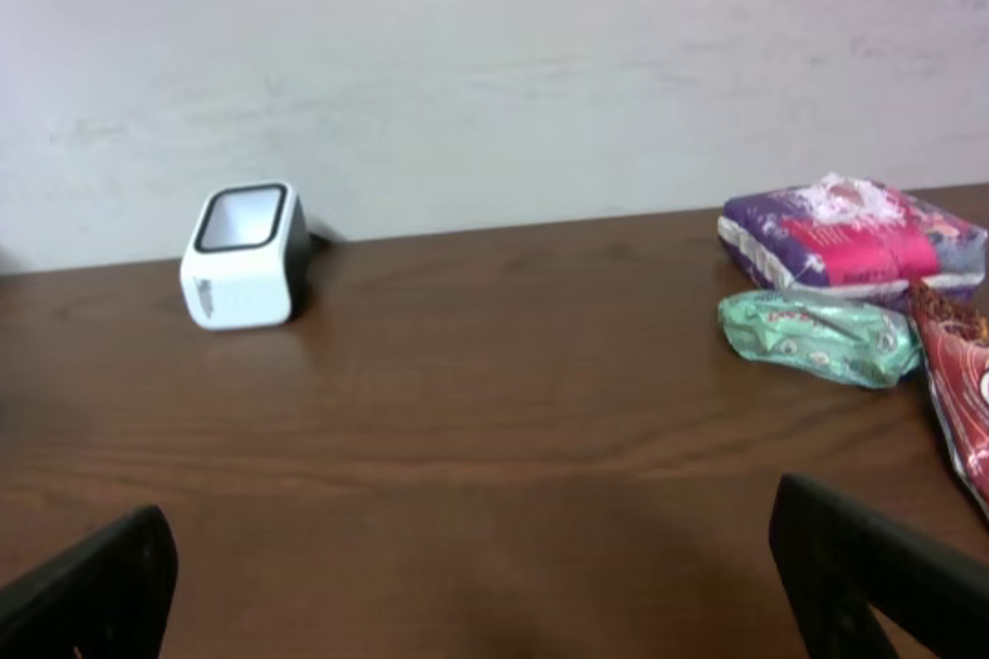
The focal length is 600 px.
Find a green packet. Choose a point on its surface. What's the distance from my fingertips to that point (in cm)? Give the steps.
Where the fingertips would meet: at (453, 545), depth ≈ 9.5 cm
Green packet: at (845, 339), depth ≈ 34.6 cm
Ahead = object depth - fingertip depth = 34.6 - 9.5 = 25.1 cm
Right of the fingertips ≈ 22.9 cm
Down from the fingertips ≈ -2.8 cm
Distance = sqrt(ahead^2 + right^2 + down^2) = sqrt(25.1^2 + 22.9^2 + (-2.8)^2) = 34.1 cm
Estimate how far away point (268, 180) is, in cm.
60.9
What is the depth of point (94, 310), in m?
0.572
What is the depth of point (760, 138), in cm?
55.6
